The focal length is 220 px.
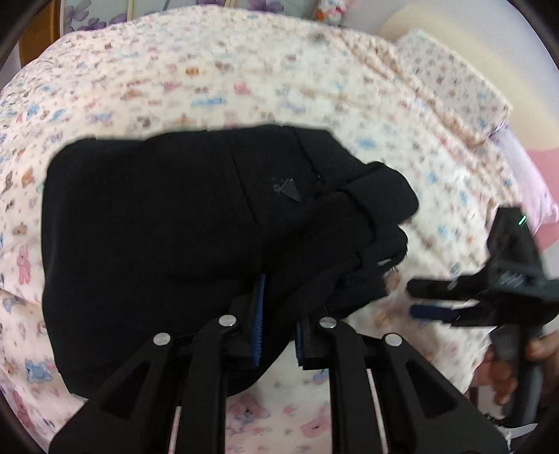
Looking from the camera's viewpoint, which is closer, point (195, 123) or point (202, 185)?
point (202, 185)

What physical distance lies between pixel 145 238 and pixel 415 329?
29.5 cm

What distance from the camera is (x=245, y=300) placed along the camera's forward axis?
9.1cm

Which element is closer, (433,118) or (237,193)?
(237,193)

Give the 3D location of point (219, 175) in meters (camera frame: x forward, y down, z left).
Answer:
(0.149, -0.038, 0.043)

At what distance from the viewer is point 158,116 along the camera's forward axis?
0.738 feet

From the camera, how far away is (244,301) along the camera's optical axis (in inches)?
3.56

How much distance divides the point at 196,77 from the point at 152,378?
0.399 m

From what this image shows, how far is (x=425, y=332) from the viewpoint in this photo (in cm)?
20.2

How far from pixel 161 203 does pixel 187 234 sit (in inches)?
1.32

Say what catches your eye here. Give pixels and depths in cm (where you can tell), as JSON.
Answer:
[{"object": "black pants", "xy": [168, 224], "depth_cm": 13.7}, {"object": "pillow", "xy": [451, 84]}, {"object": "bed", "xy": [245, 77], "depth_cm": 31.1}]

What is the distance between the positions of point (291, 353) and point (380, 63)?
3.278ft

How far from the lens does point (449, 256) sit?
0.279m

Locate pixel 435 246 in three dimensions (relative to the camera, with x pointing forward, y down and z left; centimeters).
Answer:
(27.2, 2.9, -24.6)

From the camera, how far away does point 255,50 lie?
398 mm

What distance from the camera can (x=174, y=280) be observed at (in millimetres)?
127

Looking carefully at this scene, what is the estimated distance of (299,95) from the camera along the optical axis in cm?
33.1

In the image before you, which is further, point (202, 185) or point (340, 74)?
point (340, 74)
